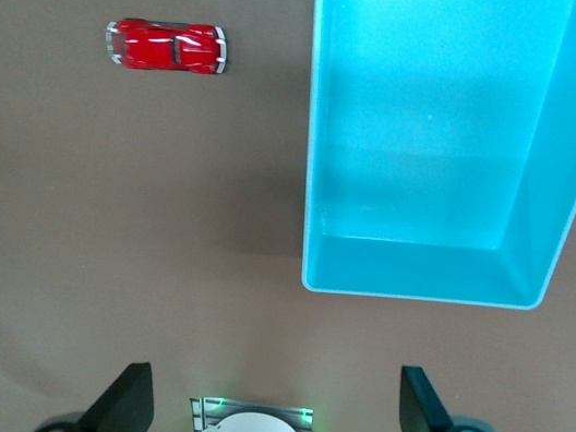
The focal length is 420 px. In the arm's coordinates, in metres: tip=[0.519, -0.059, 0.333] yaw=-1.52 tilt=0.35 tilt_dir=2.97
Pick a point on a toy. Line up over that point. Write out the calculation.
Toy: pixel (139, 44)
Where the gripper would land: (313, 174)
Offset right in the image ~ -0.165 m
Offset up in the image ~ 0.105 m
Image right, in the arm's axes = (cos(yaw), sin(yaw)) = (cos(-1.52), sin(-1.52)) = (0.051, -0.999)
Image up, in the arm's axes = (-sin(yaw), cos(yaw)) = (0.999, 0.051)
Move = offset right * image right + offset up * image up = -0.165 * (0.051, -0.999) + 0.105 * (0.999, 0.051) = (0.096, 0.170) m
Goal = tip + move = (0.519, -0.059) + (0.096, 0.170) = (0.615, 0.111) m
Length of the move = sqrt(0.096**2 + 0.170**2) = 0.195 m
Lined up already (within 0.02 m)? 0.195 >= 0.02, so no
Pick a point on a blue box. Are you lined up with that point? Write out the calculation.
Blue box: pixel (469, 79)
Where the gripper would land: (313, 174)
Offset right in the image ~ 0.151 m
Offset up in the image ~ 0.068 m
Image right, in the arm's axes = (cos(yaw), sin(yaw)) = (cos(-1.52), sin(-1.52)) = (0.051, -0.999)
Image up, in the arm's axes = (-sin(yaw), cos(yaw)) = (0.999, 0.051)
Move = offset right * image right + offset up * image up = 0.151 * (0.051, -0.999) + 0.068 * (0.999, 0.051) = (0.076, -0.147) m
Goal = tip + move = (0.519, -0.059) + (0.076, -0.147) = (0.595, -0.206) m
Length of the move = sqrt(0.076**2 + (-0.147)**2) = 0.165 m
Lined up (within 0.02 m)? 0.165 >= 0.02, so no
